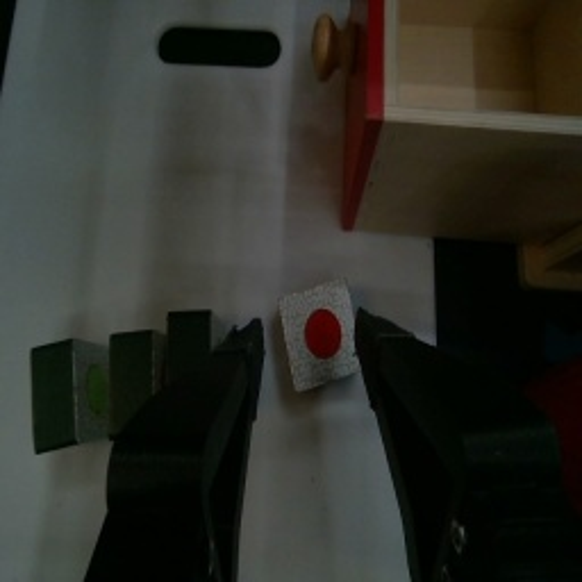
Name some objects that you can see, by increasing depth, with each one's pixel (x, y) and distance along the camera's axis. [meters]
- wooden drawer: [464, 117], 0.124 m
- green block: [69, 378], 0.162 m
- green block: [137, 360], 0.164 m
- green block: [194, 335], 0.166 m
- white block with red dot: [317, 323], 0.185 m

